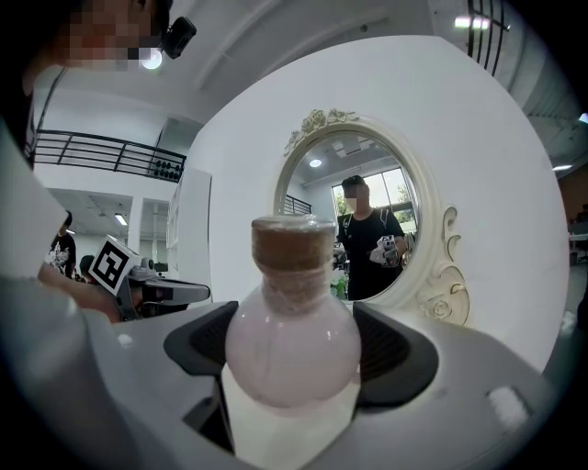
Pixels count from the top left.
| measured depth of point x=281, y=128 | 554 mm |
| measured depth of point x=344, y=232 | 402 mm |
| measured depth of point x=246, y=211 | 688 mm |
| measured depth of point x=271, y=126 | 606 mm |
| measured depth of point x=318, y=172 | 461 mm |
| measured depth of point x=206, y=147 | 1443 mm |
